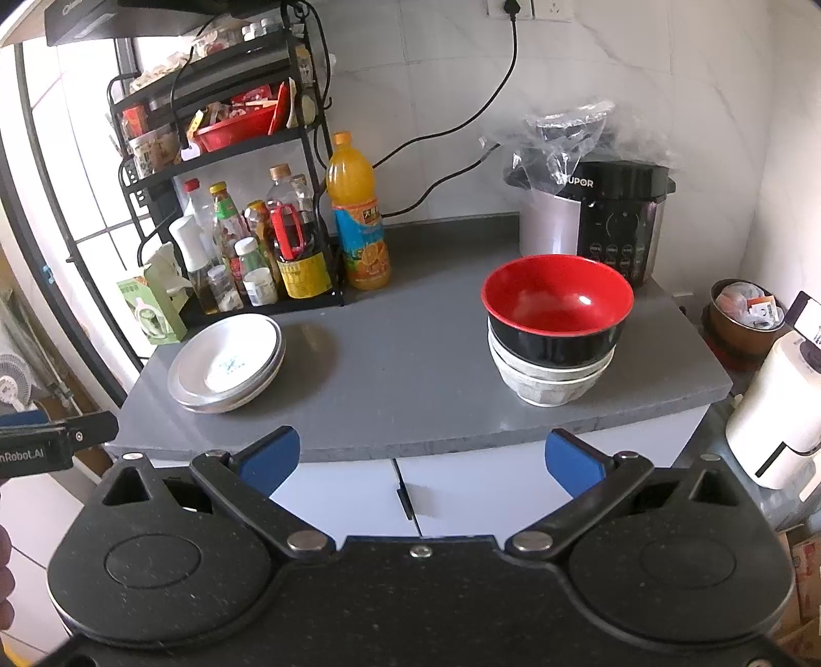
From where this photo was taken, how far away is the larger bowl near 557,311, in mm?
471
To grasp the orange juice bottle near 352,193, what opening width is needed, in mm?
74
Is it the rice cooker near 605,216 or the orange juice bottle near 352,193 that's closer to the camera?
rice cooker
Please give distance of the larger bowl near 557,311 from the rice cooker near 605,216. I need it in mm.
173
